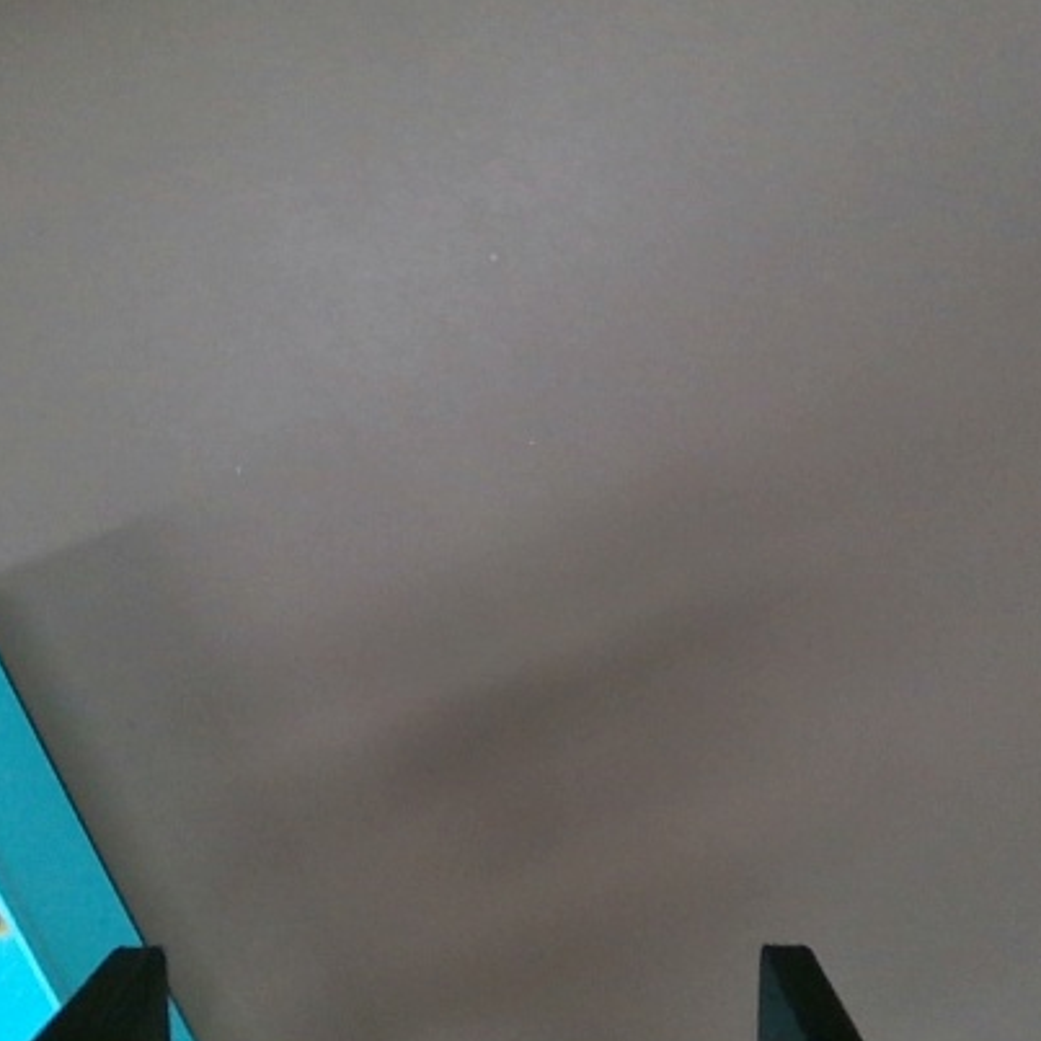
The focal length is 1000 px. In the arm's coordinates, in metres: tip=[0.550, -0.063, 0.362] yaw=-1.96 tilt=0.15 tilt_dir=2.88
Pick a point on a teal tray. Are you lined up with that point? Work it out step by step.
Teal tray: at (1, 732)
Spot straight below the gripper: (495, 540)
Error right in the image ~ -0.248 m
Error up in the image ~ -0.085 m
Image right, in the arm's axes = (cos(yaw), sin(yaw)) = (cos(-1.96), sin(-1.96)) = (-0.379, -0.925)
Image up, in the arm's axes = (-sin(yaw), cos(yaw)) = (0.925, -0.379)
Move = error right * image right + error up * image up = -0.248 * (-0.379, -0.925) + (-0.085) * (0.925, -0.379) = (0.015, 0.262) m
Target = tip + move = (0.550, -0.063) + (0.015, 0.262) = (0.565, 0.199) m
Distance to move = sqrt(0.015**2 + 0.262**2) = 0.262 m
Lined up (within 0.02 m)? 0.262 >= 0.02, so no
